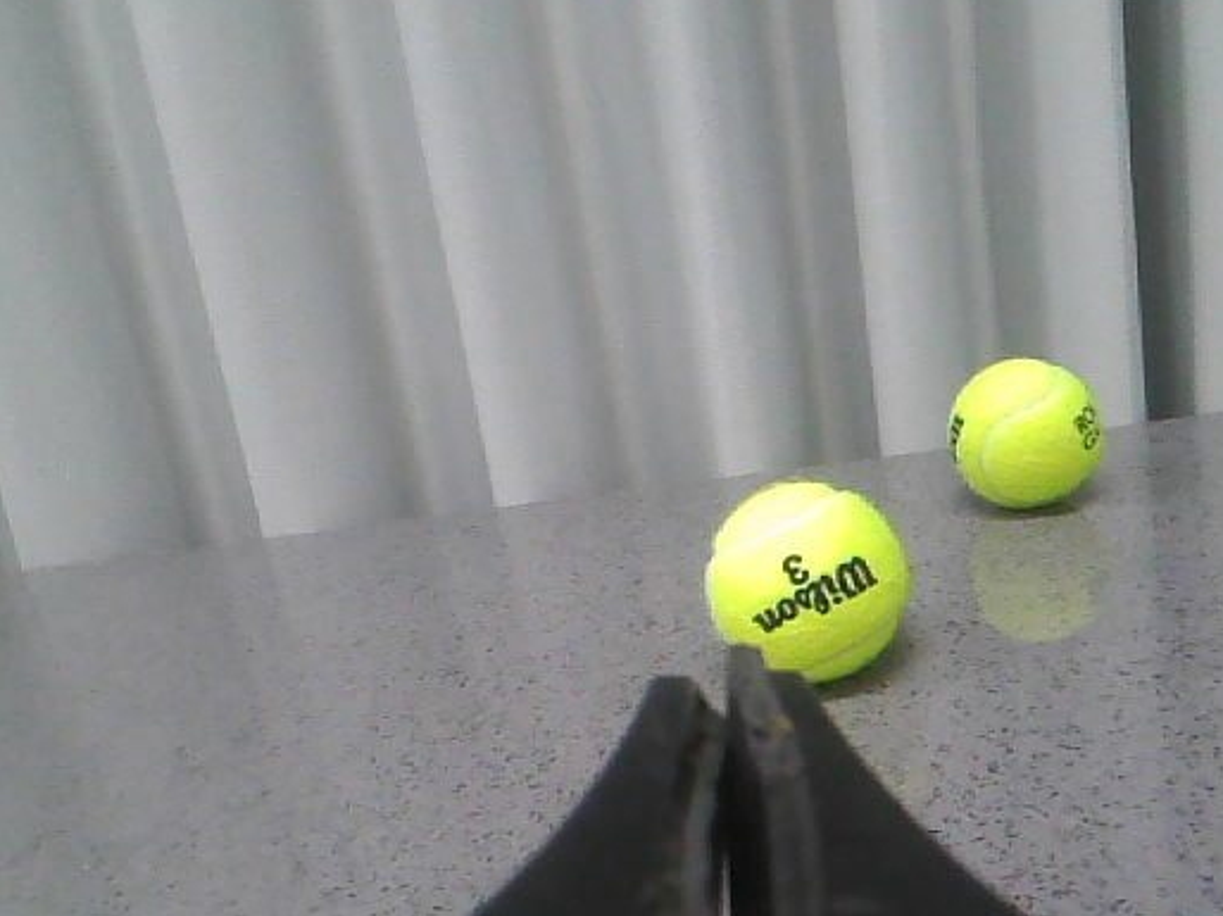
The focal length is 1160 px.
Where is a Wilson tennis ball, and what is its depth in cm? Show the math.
Pixel: (805, 579)
Opposite edges: (715, 542), (902, 612)
Apparent span = √((902 - 715)² + (612 - 542)²) = 200 px
True span ≈ 6.5 cm
Distance from the camera = focal length · true span / apparent span = 1160 · 6.5 / 200 = 37.7 cm
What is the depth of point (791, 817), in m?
0.088
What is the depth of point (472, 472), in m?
0.691
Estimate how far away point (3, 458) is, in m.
0.677
